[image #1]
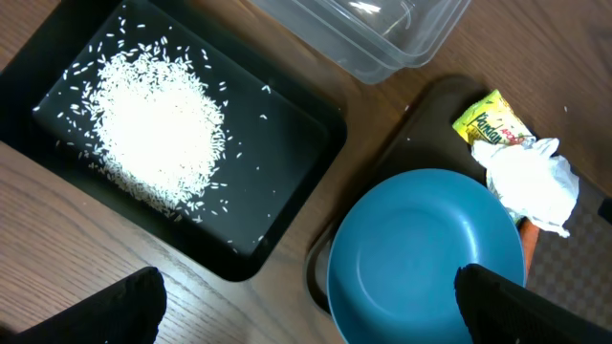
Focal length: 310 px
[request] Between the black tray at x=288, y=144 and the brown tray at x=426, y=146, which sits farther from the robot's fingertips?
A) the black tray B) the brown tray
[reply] B
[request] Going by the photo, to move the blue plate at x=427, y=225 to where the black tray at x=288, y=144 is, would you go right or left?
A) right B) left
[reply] B
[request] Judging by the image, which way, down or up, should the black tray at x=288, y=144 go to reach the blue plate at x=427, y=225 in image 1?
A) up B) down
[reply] B
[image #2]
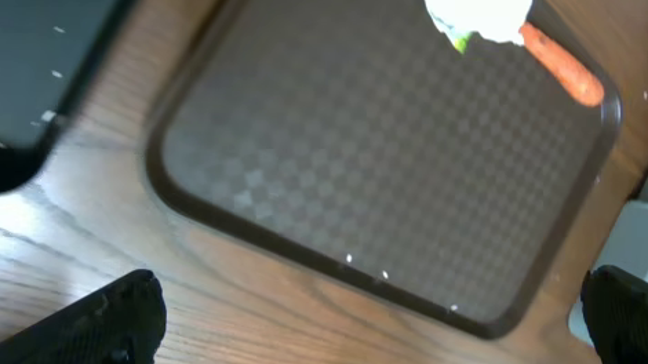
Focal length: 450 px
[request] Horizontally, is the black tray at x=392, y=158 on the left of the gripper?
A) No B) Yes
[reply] A
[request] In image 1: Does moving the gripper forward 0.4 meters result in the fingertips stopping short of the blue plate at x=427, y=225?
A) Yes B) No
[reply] B
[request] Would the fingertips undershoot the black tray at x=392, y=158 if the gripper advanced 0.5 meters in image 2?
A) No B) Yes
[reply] A
